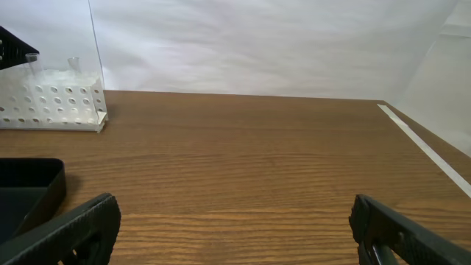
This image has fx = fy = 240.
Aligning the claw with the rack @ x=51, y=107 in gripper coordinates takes 32 centimetres left and 8 centimetres down.
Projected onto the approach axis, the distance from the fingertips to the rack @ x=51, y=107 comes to 30 centimetres.
